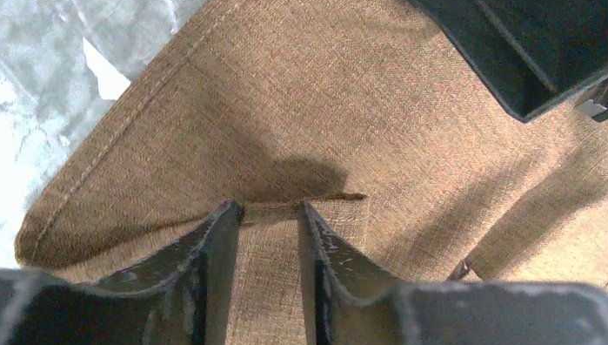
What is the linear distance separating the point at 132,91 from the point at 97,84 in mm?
11

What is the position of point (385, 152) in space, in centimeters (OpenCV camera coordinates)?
(4.0, -1.0, 18.9)

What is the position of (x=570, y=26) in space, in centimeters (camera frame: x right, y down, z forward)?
(8.3, -4.5, 11.9)

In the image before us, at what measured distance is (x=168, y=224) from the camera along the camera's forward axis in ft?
0.49

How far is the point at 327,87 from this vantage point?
0.17 metres

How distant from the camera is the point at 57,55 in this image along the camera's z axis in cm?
11.6

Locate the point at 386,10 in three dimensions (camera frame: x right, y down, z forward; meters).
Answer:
(0.035, -0.070, 0.161)

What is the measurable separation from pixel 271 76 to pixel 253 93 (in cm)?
1.0

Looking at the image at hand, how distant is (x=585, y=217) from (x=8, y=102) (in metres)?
0.37

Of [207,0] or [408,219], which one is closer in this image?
[207,0]

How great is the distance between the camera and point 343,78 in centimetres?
16.8

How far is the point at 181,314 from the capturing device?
0.07m

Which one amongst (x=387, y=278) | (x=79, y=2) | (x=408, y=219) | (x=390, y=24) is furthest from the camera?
(x=408, y=219)

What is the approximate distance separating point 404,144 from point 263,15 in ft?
0.32

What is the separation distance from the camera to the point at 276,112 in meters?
0.16

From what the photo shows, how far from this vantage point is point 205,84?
0.458 ft

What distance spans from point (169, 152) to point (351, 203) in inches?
3.39

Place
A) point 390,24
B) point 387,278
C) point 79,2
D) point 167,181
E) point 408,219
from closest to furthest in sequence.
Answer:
point 387,278, point 79,2, point 167,181, point 390,24, point 408,219

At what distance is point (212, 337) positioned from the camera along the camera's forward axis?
95mm

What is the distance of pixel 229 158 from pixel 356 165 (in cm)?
6.4

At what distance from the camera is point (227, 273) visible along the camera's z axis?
11.9 centimetres

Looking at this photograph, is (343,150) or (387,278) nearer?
(387,278)
